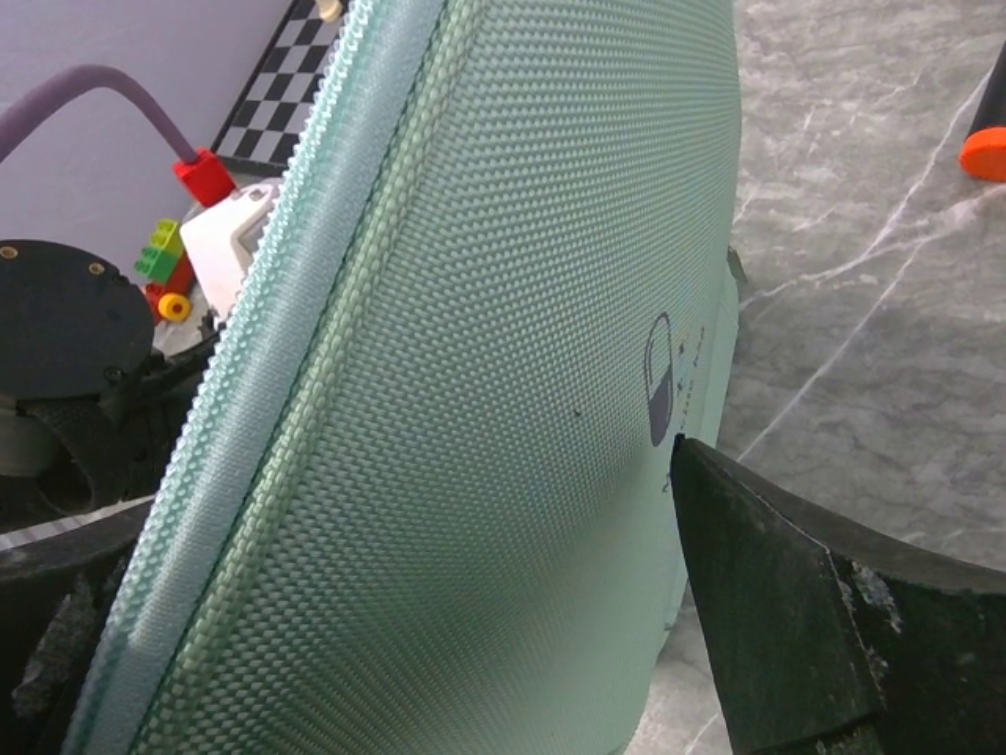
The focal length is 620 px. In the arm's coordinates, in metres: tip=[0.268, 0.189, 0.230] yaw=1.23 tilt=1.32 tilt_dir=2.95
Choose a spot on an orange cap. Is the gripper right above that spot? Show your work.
Orange cap: at (983, 153)
Where the gripper would land: (711, 553)
Error right in the image: about 0.159 m
Error up in the image: about 0.180 m
Image right, in the arm's axes = (cos(yaw), sin(yaw)) = (cos(1.23), sin(1.23)) = (0.334, 0.942)
Image up, in the arm's axes = (-sin(yaw), cos(yaw)) = (-0.942, 0.334)
Move = error right * image right + error up * image up = 0.159 * (0.334, 0.942) + 0.180 * (-0.942, 0.334) = (-0.116, 0.210) m
Goal = tip + move = (0.268, 0.189) + (-0.116, 0.210) = (0.152, 0.399) m
Distance to move = sqrt((-0.116)^2 + 0.210^2) = 0.240 m
Lined up (within 0.02 m)? 0.240 >= 0.02, so no
